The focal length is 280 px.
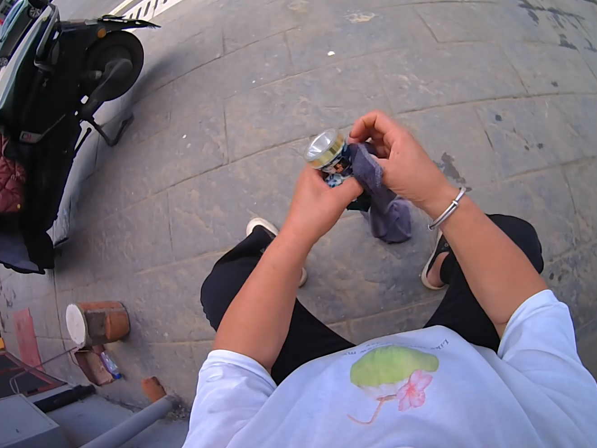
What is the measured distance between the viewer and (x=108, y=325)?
866 millimetres

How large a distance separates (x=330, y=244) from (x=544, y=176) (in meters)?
0.786

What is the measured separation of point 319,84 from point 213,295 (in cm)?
82.2

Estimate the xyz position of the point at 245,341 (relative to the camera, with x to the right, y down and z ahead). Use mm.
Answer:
(-66, 142, 316)

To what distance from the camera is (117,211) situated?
3.547 ft

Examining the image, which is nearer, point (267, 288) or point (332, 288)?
point (267, 288)

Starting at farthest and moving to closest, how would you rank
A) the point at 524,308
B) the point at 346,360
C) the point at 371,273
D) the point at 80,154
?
1. the point at 80,154
2. the point at 371,273
3. the point at 346,360
4. the point at 524,308

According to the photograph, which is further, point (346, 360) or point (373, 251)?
point (373, 251)

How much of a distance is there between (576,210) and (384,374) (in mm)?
955

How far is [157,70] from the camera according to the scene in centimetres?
119.0

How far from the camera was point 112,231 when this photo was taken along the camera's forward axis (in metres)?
1.082

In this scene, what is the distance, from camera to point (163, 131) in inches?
42.58

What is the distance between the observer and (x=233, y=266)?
434 mm

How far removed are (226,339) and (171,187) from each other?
85.6 cm

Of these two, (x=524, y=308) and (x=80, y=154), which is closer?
(x=524, y=308)

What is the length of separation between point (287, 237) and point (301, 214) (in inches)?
1.22

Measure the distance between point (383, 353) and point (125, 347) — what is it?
1.171 metres

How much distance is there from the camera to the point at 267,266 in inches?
12.32

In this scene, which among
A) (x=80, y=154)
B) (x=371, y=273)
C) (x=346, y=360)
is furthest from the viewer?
(x=80, y=154)

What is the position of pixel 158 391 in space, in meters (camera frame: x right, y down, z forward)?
(-0.568, 0.656, 0.857)

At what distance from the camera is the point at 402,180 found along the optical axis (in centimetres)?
25.9

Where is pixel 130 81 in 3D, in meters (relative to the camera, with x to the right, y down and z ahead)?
(-0.826, -0.688, 1.041)

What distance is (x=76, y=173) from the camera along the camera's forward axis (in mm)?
1231
